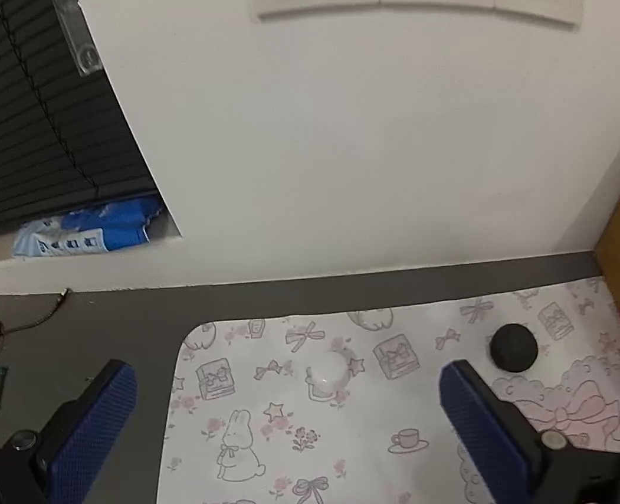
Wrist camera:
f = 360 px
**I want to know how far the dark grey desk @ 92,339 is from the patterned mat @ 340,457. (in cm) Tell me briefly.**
roughly 32.5 cm

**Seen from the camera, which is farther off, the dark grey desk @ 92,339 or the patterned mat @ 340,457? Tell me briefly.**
The dark grey desk, I'd say.

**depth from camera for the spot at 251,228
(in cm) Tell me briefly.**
Roughly 35.4 cm from the viewpoint.

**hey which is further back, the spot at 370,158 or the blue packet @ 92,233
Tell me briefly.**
the blue packet @ 92,233

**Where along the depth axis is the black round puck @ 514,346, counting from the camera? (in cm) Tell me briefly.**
Looks like 30.6 cm.

